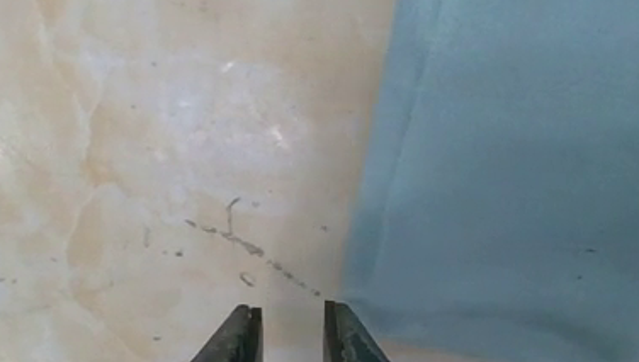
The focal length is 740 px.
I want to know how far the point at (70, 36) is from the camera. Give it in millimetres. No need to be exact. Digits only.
145

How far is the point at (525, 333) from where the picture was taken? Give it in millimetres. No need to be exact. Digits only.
153

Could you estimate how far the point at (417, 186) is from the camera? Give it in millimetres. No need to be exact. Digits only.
144

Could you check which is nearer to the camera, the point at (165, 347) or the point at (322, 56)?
point at (322, 56)

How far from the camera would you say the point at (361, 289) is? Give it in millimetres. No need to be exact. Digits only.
156

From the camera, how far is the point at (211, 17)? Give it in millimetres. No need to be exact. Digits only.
138

